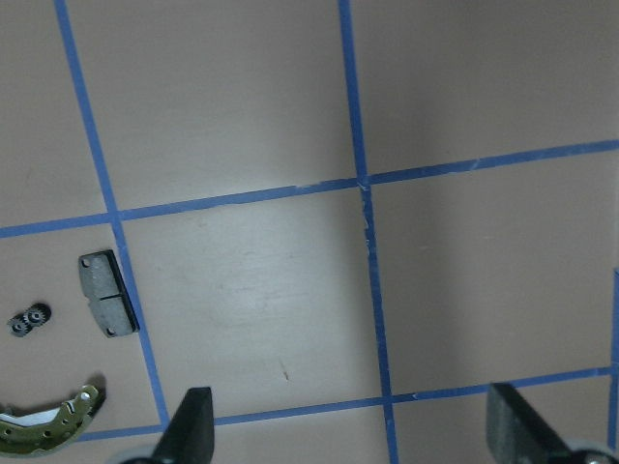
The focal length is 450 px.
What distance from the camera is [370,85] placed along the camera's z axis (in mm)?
399

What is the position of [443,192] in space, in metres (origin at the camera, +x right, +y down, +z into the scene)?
(0.124, -0.039, 0.424)

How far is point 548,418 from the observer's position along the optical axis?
48.7cm

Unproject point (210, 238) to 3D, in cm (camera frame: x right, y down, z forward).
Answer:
(-9.8, 0.4, 43.4)

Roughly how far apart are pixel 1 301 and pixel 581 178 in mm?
580

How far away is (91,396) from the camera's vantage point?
1.505ft

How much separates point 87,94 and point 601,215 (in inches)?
19.33

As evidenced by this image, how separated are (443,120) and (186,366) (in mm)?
355

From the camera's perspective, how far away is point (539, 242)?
436mm

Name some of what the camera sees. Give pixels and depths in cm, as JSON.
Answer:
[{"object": "gears", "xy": [28, 319], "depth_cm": 44.4}]

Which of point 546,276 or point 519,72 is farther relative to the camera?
point 546,276

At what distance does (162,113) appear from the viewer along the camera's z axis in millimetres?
405

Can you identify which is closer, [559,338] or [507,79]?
[507,79]

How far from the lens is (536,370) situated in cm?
47.2

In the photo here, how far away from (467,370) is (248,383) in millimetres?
232

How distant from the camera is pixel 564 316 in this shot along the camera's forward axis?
0.457 meters

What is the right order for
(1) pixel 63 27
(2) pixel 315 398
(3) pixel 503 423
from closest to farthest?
(3) pixel 503 423
(1) pixel 63 27
(2) pixel 315 398

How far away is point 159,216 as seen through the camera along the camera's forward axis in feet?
1.407
